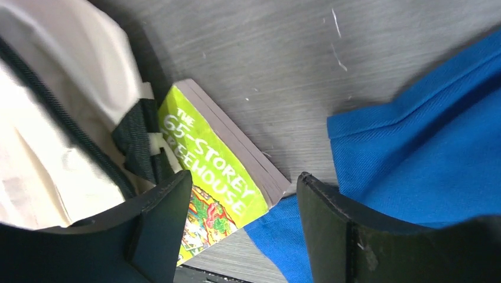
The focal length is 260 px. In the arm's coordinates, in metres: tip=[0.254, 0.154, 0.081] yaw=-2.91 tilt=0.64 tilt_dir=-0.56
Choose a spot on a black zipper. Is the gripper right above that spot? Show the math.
Black zipper: at (61, 117)
Where the gripper would land: (285, 133)
Offset right in the picture ≈ -0.131 m
Offset up in the picture ≈ 0.023 m
Picture right, in the arm's axes = (cos(yaw), sin(yaw)) = (cos(-2.91), sin(-2.91)) = (-0.973, -0.230)
Picture up, in the arm's axes = (-sin(yaw), cos(yaw)) = (0.230, -0.973)
Move = offset right × picture right + offset up × picture up = -0.131 × (-0.973, -0.230) + 0.023 × (0.230, -0.973) = (0.133, 0.008) m
Target = tip + move = (0.254, 0.154) + (0.133, 0.008) = (0.387, 0.162) m
Length of the move = √(0.133² + 0.008²) = 0.133 m
Lined up (within 0.02 m)? 0.133 ≥ 0.02, so no
